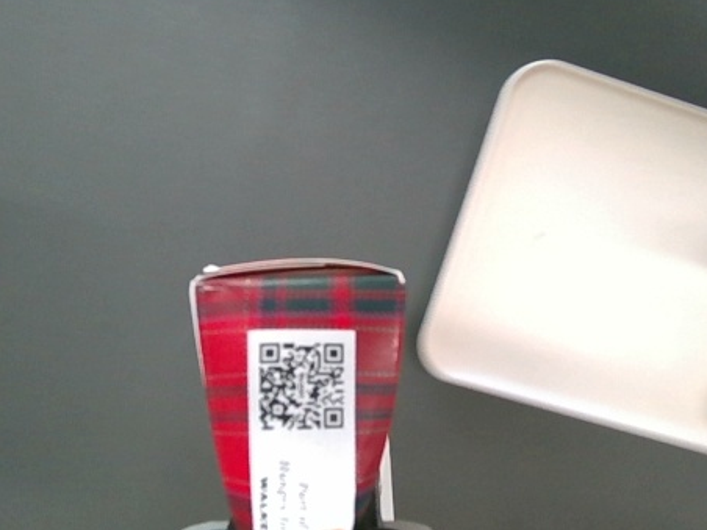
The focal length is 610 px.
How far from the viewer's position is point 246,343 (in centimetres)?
11.7

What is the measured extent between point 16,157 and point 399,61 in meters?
0.306

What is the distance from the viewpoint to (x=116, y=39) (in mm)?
463

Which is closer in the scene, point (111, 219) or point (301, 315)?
point (301, 315)

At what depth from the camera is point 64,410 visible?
1.660 ft

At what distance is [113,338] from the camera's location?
0.498m

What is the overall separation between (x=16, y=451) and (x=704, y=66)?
25.39 inches

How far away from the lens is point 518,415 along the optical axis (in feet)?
1.700

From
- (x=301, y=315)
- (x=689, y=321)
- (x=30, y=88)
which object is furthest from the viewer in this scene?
(x=689, y=321)

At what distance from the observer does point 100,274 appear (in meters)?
0.489

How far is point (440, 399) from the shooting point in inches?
20.24

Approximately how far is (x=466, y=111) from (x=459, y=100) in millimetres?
10

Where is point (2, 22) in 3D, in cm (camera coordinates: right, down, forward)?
(-26.2, -18.0, 45.8)

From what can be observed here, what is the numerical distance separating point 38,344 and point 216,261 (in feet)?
0.541

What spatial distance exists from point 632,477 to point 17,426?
0.538 meters

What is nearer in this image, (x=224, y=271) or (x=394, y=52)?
(x=224, y=271)

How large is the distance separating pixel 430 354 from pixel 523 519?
18.1 centimetres

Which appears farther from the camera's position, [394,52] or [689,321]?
[689,321]

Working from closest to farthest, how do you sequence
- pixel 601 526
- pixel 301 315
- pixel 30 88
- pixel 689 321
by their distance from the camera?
pixel 301 315 < pixel 30 88 < pixel 689 321 < pixel 601 526

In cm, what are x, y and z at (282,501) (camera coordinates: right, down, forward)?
(-1.4, 4.5, 11.3)

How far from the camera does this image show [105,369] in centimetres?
50.1

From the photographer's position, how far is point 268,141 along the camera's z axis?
0.478 metres

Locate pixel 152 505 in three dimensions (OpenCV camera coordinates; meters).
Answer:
(-0.177, 0.212, 0.522)
